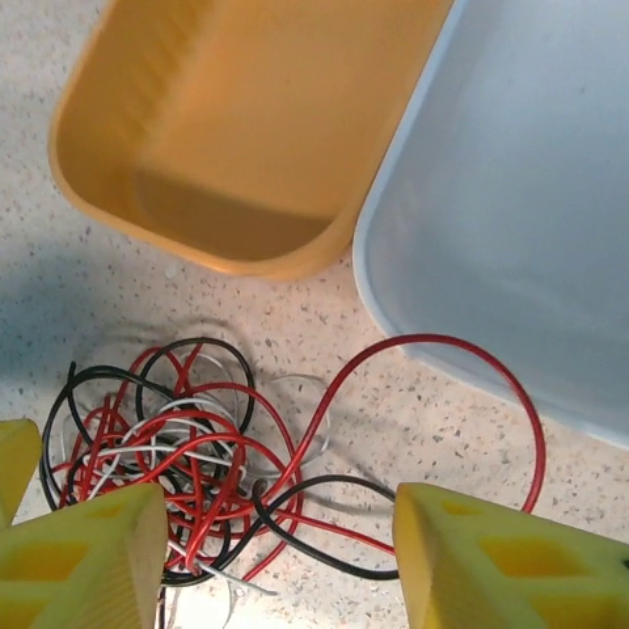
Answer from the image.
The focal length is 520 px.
Compared with the spot now at the image centre, does the white plastic tray at (x=524, y=223) slip out of the picture earlier or later when the camera turns right?
(A) earlier (B) later
Answer:
(B) later
Suppose a fan blew on the white plastic tray at (x=524, y=223) from the side that faces the centre of the picture. Which way would it get pushed, right or left?
(A) right (B) left
Answer:
(A) right
